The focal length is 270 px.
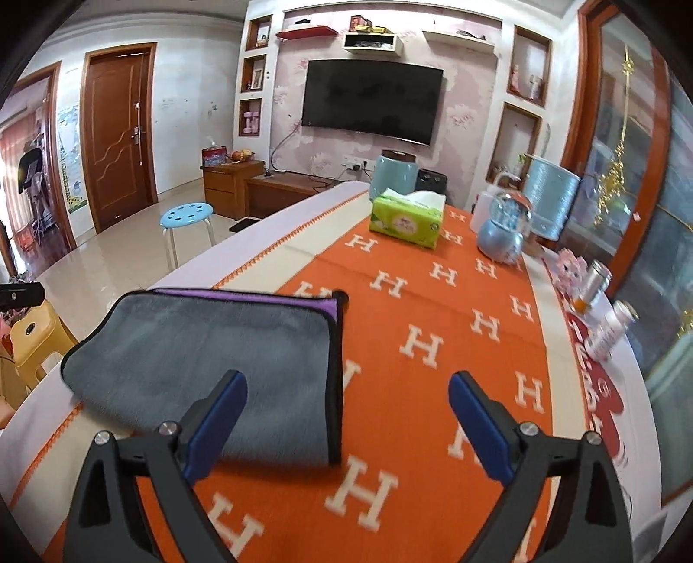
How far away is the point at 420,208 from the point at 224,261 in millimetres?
356

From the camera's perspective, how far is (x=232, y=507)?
0.443 feet

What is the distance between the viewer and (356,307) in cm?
32.7

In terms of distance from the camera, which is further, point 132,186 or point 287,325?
point 132,186

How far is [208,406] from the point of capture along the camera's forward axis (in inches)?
3.13

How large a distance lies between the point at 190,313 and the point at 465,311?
35.7cm

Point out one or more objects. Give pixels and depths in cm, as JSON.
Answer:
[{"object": "teal jar", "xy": [391, 173], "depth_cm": 57.7}, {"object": "green tissue box", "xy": [406, 221], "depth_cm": 46.5}, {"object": "orange H-pattern cloth", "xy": [433, 346], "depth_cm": 29.0}, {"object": "snow globe", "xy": [504, 225], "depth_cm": 46.1}]

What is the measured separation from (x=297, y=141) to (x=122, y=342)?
239.6 cm

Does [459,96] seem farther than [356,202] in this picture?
Yes

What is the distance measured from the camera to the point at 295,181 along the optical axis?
6.737ft

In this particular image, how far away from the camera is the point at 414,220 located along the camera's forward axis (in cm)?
45.9

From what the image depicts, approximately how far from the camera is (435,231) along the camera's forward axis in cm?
45.5

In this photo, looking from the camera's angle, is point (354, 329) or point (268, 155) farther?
point (268, 155)

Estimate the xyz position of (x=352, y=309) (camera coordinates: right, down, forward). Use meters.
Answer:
(0.006, 0.014, 0.323)

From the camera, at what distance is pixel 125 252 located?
5.440ft

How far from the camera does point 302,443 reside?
167 millimetres

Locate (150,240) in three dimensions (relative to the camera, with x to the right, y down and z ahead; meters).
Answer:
(-1.748, -0.512, 1.828)

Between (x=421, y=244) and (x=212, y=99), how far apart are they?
3804 millimetres
